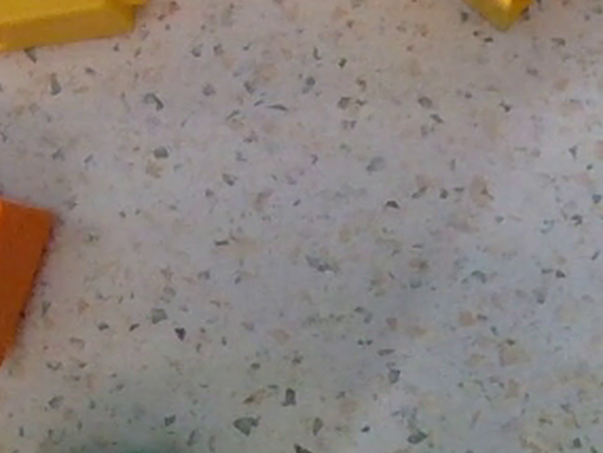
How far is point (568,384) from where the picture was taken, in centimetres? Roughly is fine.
15 cm
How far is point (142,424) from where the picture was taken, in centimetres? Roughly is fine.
16 cm
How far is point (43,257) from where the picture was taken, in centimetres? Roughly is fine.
17 cm
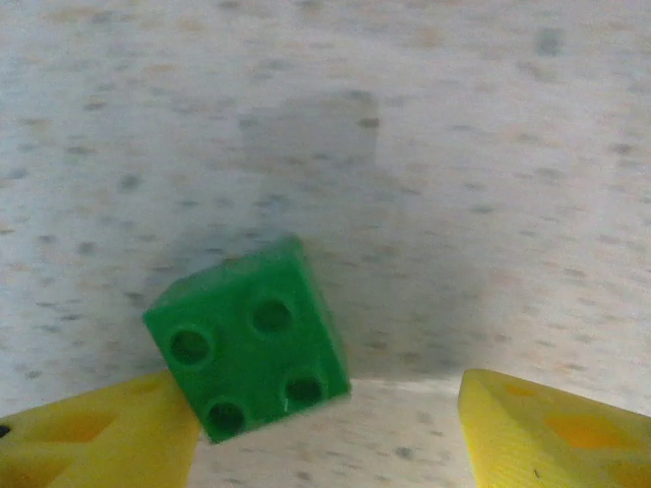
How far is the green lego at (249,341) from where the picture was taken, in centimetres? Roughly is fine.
7 cm
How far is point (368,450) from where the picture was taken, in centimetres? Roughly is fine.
10 cm
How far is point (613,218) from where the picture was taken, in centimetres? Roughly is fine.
9 cm
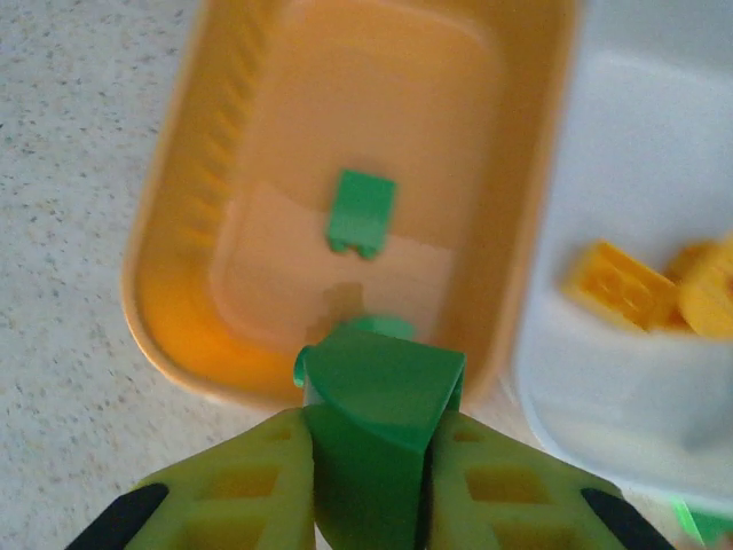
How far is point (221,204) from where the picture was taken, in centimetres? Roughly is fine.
24 cm
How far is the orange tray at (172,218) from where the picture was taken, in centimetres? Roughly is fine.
20 cm
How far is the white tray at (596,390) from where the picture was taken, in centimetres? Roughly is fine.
25 cm
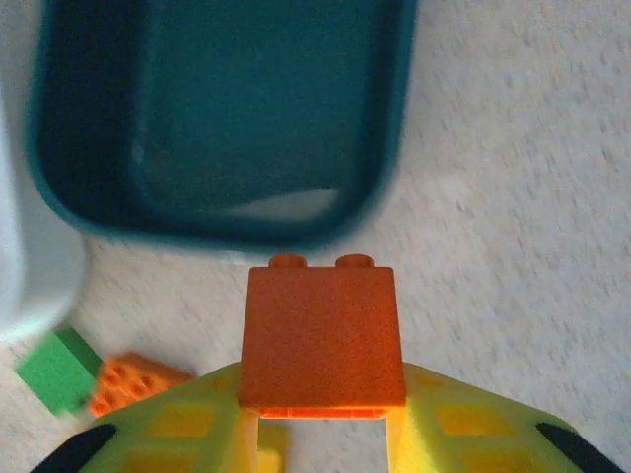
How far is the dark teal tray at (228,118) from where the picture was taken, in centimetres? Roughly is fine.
23 cm
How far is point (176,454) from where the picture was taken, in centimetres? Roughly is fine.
6 cm
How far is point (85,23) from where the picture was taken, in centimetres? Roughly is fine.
19 cm
